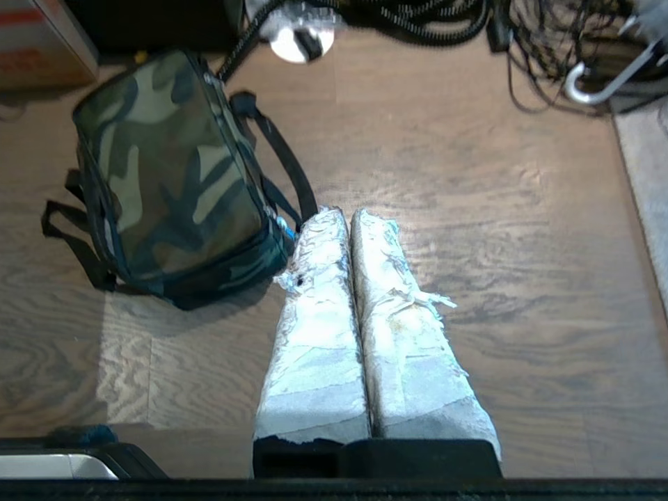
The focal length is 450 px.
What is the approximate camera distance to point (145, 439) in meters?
0.60

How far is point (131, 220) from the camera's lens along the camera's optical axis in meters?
0.53

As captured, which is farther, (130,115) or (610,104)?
(610,104)

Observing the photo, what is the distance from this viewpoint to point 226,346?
639 mm

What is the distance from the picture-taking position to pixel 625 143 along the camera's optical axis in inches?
28.55

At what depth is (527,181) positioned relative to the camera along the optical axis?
709 mm

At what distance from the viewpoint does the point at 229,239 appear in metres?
0.52

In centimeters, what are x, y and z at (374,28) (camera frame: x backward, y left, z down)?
(-79.0, -7.0, -38.9)

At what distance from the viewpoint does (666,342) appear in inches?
25.47

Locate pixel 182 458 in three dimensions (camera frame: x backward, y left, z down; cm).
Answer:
(-59.7, 20.7, 28.3)

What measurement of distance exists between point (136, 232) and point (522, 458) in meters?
0.57

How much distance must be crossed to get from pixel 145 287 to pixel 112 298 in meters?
0.19

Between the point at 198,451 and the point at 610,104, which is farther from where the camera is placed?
the point at 610,104

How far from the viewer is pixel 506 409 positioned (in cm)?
61.6

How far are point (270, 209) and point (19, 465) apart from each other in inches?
13.82

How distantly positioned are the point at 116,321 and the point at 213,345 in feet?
0.50

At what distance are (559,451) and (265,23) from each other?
2.605ft

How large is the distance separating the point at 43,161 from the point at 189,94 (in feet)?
1.12

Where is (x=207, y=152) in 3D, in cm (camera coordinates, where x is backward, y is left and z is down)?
(-53.9, 15.5, -12.0)

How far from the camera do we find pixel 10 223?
69.0cm
